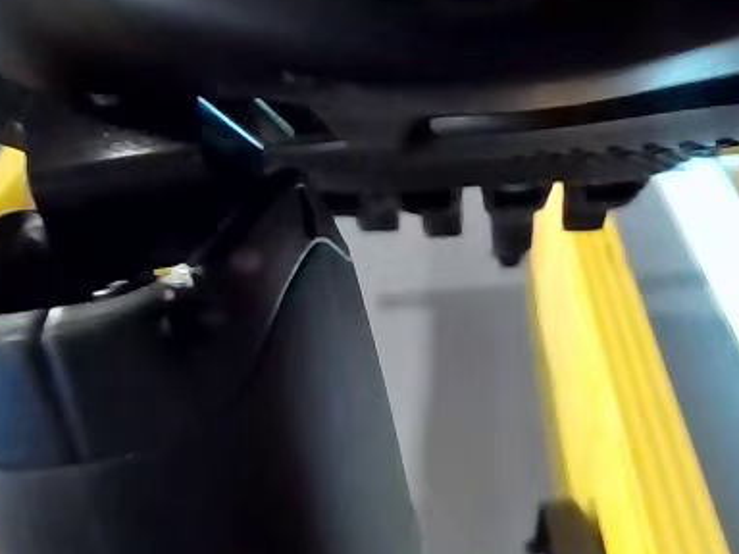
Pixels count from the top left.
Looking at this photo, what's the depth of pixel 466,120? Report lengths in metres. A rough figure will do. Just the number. 0.07
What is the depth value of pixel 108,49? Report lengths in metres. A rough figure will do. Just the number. 0.06
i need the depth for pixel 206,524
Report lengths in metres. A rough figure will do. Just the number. 0.06
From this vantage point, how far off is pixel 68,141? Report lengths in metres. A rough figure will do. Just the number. 0.07
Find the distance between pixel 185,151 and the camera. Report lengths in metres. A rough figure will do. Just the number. 0.07
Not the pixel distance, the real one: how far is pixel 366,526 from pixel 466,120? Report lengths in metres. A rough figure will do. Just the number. 0.06
